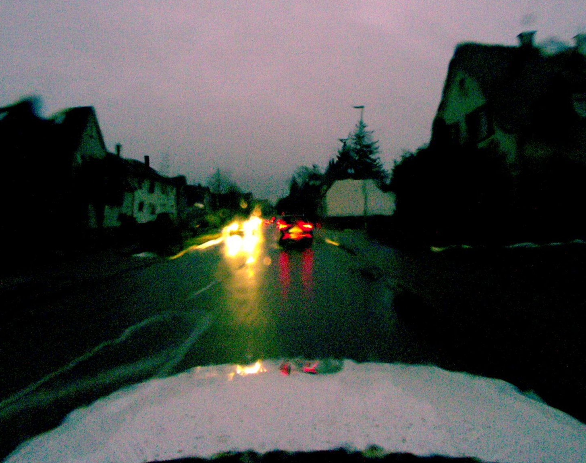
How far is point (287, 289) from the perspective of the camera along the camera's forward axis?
825cm

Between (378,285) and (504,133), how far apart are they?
12.7 m

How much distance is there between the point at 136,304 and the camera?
7.67 m

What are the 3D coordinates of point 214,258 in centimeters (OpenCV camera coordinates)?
(-309, 105, 1554)

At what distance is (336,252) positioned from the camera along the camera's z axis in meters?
62.0

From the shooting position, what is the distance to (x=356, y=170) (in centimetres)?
6255

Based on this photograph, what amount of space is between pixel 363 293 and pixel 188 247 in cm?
1524

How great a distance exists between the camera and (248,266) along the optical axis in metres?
12.7

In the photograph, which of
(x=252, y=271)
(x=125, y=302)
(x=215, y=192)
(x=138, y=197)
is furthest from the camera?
(x=215, y=192)

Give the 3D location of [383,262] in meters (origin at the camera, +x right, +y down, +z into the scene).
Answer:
(2.88, 0.98, 12.32)

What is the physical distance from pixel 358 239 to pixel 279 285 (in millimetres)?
13730

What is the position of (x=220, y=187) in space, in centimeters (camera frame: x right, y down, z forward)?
(-1281, -765, 6963)

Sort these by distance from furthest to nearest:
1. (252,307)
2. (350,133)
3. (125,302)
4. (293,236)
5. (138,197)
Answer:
1. (138,197)
2. (350,133)
3. (293,236)
4. (125,302)
5. (252,307)

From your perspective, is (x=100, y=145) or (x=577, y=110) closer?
(x=577, y=110)

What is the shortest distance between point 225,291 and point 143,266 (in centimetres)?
731

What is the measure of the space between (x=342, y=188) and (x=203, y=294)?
55.0 meters

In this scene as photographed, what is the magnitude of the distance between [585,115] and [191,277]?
17.6m

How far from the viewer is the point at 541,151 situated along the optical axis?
16.3 metres

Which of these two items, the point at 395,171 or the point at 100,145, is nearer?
the point at 395,171

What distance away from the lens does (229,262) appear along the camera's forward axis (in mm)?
13540

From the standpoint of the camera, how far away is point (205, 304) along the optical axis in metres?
7.15

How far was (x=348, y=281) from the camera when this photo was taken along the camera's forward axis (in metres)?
9.16

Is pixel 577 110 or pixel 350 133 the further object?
pixel 350 133
